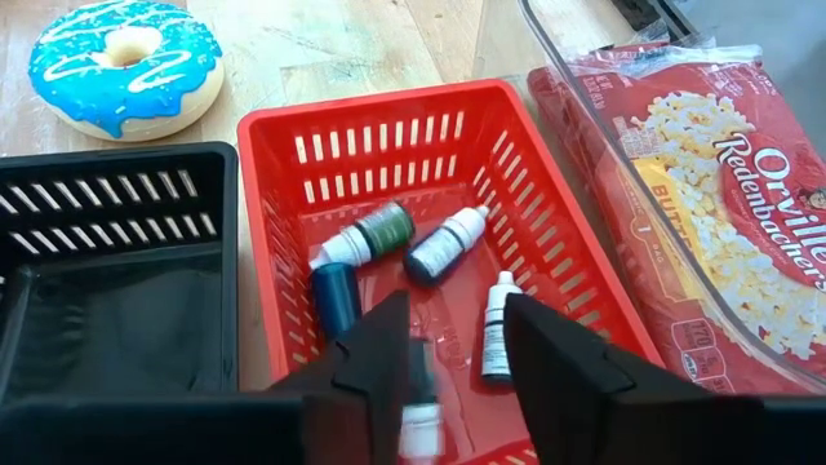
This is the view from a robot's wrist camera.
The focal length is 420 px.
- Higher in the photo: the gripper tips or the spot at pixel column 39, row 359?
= The gripper tips.
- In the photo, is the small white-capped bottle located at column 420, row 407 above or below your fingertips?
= Below.
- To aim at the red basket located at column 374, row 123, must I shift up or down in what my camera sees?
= up
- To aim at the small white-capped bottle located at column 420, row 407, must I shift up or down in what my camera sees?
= down
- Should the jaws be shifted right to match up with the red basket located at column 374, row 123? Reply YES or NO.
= NO.
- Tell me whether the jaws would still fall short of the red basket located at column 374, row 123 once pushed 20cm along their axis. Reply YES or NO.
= NO.
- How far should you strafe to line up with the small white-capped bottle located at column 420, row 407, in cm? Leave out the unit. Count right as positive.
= -0.9
